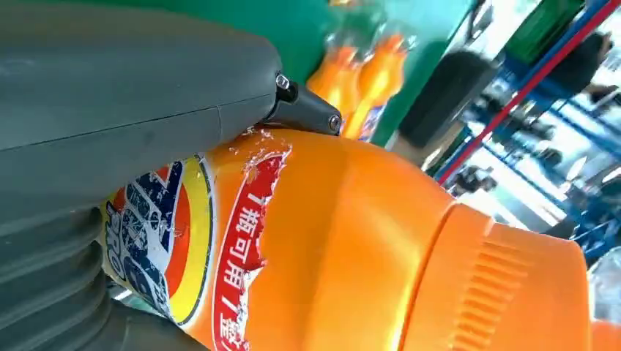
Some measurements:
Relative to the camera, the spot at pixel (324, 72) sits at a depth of 16.1 inches.
